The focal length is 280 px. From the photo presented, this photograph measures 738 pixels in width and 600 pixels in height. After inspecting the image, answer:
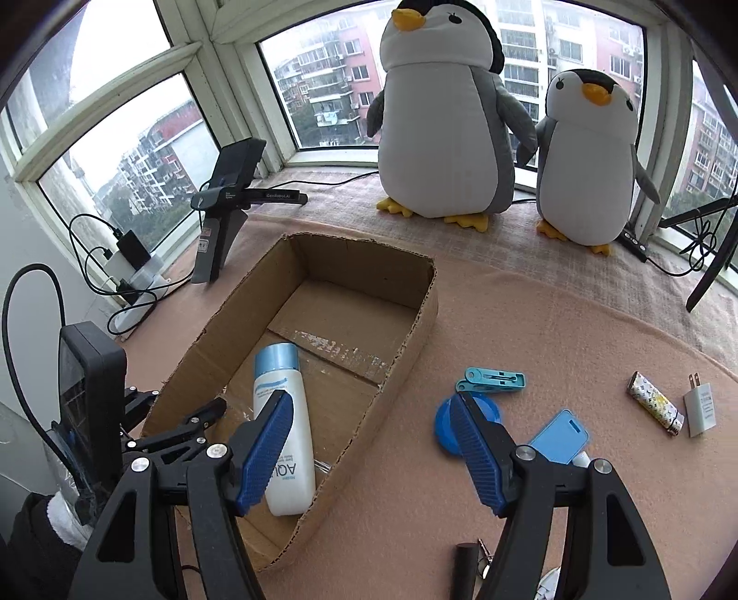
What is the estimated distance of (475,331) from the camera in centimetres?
24.3

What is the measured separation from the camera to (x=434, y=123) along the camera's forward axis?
244 mm

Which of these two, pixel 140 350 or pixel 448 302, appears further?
pixel 140 350

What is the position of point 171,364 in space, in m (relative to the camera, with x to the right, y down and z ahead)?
(-0.257, 0.057, 0.301)

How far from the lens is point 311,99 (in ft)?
1.39

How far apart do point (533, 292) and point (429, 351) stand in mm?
125

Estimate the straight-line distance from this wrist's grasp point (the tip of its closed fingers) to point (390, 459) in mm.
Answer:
98

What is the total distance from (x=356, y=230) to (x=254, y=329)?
0.601ft

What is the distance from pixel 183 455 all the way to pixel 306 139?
2.010 feet

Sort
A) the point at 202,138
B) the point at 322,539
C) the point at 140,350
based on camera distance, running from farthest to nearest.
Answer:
the point at 202,138
the point at 140,350
the point at 322,539

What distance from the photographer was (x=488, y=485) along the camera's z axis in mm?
64

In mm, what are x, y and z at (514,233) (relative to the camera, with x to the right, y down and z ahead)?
(177, -107, 305)

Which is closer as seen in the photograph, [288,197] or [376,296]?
[376,296]

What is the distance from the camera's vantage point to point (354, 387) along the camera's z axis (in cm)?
23.3

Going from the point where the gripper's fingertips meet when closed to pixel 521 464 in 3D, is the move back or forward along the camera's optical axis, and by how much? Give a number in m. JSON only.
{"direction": "back", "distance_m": 0.065}

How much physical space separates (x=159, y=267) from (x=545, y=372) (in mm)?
573

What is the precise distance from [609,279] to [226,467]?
37.0 cm

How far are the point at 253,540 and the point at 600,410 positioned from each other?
302 mm

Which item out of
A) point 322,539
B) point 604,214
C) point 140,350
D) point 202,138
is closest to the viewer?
point 322,539

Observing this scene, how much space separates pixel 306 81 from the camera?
0.39m

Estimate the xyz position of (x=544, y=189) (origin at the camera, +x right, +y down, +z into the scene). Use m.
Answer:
(0.199, -0.151, 0.256)

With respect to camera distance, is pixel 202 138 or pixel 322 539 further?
pixel 202 138

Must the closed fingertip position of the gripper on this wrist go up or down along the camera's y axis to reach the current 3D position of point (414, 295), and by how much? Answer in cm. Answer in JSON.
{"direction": "up", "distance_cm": 5.9}

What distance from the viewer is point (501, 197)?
28.9cm

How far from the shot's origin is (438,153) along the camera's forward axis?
268 millimetres

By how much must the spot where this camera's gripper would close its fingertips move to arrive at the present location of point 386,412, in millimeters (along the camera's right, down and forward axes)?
(11, 32, 75)

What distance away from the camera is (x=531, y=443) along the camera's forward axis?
17.4 cm
